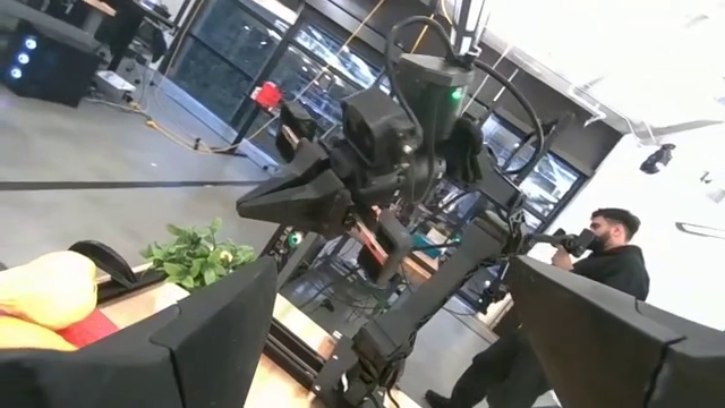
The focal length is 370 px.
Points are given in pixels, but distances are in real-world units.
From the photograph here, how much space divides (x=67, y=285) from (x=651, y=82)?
409.2 cm

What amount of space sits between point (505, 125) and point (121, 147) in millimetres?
3809

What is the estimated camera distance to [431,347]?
10.528 ft

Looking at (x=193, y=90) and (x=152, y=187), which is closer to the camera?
(x=152, y=187)

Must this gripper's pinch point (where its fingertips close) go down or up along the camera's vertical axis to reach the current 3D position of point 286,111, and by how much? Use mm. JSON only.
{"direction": "up", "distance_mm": 108}

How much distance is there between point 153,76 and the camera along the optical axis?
4711 mm

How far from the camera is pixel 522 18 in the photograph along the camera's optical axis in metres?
3.421

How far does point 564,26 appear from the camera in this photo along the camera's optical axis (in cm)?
317.8

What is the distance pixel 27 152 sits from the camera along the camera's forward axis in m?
2.136

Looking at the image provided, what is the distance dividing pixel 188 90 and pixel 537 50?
14.042 feet

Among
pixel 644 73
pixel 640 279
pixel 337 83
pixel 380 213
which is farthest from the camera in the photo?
pixel 337 83

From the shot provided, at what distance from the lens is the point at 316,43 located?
462.4 cm

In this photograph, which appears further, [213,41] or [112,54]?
[213,41]

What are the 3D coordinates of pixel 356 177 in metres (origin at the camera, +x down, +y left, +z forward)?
(-0.025, 0.007, 0.302)

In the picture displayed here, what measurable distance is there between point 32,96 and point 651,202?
547.7 centimetres

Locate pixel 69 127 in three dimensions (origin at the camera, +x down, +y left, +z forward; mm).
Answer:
(-594, 2181, 2682)

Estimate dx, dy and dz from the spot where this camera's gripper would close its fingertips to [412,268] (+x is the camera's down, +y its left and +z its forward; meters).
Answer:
(0.275, -0.225, 1.692)

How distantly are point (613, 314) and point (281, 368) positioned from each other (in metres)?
0.614

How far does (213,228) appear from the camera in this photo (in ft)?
1.722

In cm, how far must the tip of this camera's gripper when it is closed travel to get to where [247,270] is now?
4.3

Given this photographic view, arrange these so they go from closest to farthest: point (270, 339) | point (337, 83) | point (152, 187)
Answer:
point (270, 339), point (152, 187), point (337, 83)

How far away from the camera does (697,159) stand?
11.305 feet

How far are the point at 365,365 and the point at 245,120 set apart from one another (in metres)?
4.556

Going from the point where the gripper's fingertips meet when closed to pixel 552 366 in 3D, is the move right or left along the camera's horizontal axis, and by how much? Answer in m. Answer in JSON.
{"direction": "right", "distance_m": 0.035}

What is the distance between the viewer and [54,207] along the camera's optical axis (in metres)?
1.883

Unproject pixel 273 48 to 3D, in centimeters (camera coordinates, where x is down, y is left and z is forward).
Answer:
(-204.9, 117.1, 468.9)
